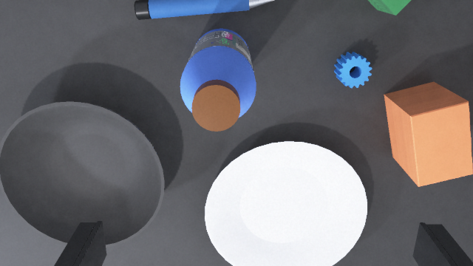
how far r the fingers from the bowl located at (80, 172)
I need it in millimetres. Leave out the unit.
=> 343
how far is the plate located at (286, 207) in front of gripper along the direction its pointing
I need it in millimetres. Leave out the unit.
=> 275
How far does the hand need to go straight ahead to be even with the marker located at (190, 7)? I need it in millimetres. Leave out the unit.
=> 261
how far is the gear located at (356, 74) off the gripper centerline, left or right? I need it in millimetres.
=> right by 108
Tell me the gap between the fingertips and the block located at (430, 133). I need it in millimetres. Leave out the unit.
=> 272
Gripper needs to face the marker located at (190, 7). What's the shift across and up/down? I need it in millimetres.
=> left by 47 / up by 52
